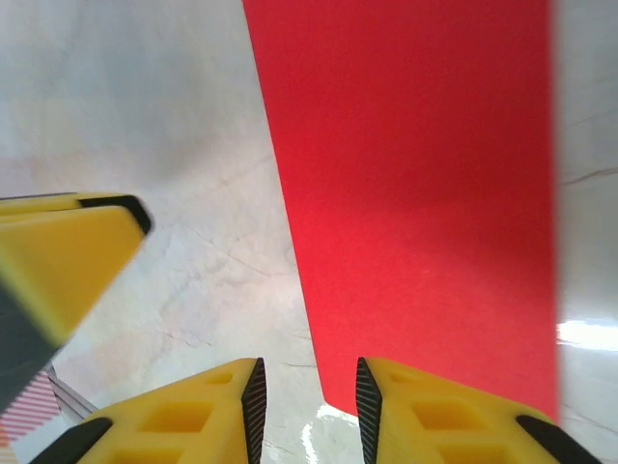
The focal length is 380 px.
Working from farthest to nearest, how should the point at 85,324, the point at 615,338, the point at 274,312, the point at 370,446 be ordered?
the point at 85,324 > the point at 274,312 > the point at 615,338 > the point at 370,446

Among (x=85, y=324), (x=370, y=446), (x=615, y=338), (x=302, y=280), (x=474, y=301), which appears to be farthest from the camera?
(x=85, y=324)

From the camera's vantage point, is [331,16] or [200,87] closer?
[331,16]

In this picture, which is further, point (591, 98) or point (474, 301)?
point (474, 301)

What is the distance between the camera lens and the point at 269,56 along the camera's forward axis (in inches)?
5.89

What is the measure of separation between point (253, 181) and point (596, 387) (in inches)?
5.69

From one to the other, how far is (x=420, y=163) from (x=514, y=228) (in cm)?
3.4

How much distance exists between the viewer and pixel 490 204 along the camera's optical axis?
113 mm

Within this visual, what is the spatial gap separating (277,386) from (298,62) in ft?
0.539

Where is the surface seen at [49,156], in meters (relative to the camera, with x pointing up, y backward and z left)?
(0.069, -0.337, 0.229)

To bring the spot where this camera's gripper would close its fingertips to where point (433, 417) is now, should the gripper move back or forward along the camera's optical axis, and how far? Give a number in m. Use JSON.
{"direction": "back", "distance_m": 0.024}

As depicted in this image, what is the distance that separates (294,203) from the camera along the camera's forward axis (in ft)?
0.535

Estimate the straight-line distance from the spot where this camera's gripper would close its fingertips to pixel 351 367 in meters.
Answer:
0.083

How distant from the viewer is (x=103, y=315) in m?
0.365

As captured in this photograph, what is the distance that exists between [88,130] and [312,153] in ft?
0.674

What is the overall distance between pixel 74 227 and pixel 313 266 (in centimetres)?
9.3

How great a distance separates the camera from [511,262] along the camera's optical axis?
0.113 m

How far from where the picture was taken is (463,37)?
0.105 metres

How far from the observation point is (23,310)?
95 mm

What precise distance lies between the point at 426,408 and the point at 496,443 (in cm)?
1.5

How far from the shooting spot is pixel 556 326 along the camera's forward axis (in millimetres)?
110

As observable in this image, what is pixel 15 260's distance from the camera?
9.2 cm

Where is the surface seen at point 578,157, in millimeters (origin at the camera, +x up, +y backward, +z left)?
(19, -96, -70)

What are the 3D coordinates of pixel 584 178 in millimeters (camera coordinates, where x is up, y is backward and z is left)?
(14, -96, -72)

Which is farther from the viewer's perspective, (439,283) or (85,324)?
(85,324)

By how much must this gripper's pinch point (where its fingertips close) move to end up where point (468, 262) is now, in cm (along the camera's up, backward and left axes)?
(2.6, -2.9, -5.1)

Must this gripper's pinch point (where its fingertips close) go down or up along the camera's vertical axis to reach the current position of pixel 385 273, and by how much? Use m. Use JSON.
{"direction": "up", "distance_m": 0.020}
